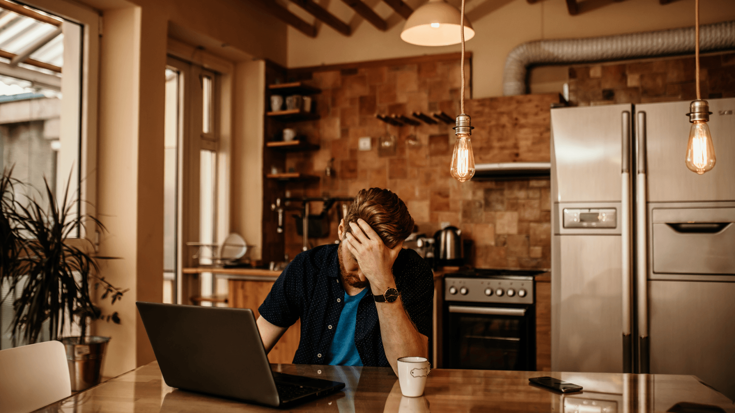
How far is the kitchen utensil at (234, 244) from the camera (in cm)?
419.1
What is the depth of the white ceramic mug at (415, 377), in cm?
123.0
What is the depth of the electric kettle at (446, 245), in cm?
379.3
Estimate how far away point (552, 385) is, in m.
1.31
